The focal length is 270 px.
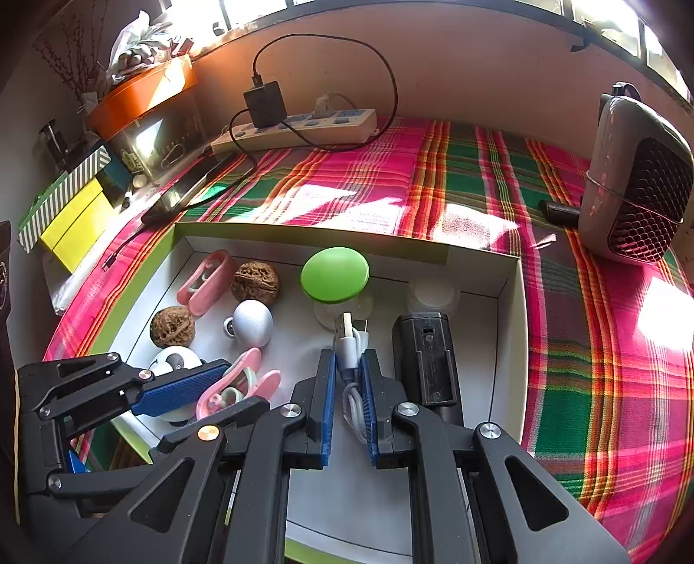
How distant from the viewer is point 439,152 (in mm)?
254

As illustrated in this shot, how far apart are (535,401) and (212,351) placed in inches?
7.27

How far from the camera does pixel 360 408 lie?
11.2 cm

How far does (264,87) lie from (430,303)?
353mm

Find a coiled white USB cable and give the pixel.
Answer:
(349,346)

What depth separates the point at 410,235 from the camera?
179 millimetres

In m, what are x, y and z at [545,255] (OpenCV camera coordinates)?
(0.145, -0.026, 0.153)

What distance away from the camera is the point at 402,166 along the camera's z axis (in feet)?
0.787

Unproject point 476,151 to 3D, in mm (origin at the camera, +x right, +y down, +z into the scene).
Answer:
(152, -162, 252)

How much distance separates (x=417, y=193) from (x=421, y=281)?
0.111 m

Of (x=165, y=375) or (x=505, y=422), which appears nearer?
(x=505, y=422)

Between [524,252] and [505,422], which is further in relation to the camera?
[524,252]

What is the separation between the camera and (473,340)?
126mm

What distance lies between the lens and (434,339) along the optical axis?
0.111 metres

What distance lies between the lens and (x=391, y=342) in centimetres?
13.4

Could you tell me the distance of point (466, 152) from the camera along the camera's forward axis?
0.824ft

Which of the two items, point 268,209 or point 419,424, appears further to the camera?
point 268,209

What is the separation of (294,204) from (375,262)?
0.372 ft
